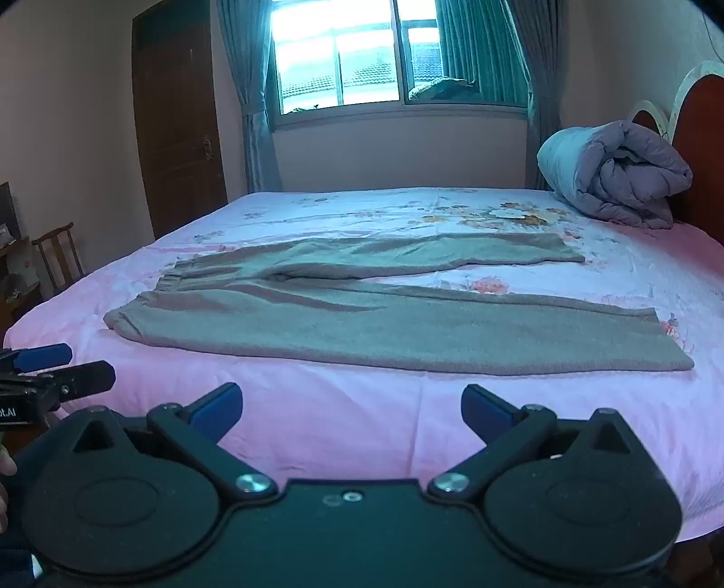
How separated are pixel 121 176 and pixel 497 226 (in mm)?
2672

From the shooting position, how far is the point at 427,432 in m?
0.271

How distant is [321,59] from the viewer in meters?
1.718

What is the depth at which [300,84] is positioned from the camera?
182.3 cm

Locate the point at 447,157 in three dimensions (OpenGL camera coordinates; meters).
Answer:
(0.524, 0.870, -1.740)

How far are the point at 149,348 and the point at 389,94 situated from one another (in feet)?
6.535

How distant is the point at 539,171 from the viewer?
154.7 cm

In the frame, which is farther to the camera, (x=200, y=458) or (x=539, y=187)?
(x=539, y=187)

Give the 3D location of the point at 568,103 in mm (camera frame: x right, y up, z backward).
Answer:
(1214, 1178, -1369)

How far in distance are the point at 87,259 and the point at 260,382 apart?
95.15 inches

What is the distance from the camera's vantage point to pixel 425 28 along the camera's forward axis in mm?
1539

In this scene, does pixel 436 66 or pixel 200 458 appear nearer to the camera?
pixel 200 458

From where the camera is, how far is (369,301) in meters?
0.474

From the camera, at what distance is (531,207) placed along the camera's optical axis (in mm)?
976

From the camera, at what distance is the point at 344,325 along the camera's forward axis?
422mm

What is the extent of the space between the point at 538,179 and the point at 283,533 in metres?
2.001

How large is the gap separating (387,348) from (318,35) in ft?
7.306

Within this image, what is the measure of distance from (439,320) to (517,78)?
194.7cm

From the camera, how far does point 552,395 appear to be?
0.900 feet

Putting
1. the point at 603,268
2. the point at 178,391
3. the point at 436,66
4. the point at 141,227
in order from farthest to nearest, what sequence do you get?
the point at 141,227, the point at 436,66, the point at 603,268, the point at 178,391

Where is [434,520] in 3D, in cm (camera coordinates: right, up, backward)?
(1.3, -3.6, -4.7)

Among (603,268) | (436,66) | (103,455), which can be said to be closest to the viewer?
(103,455)

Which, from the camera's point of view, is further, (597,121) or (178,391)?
(597,121)
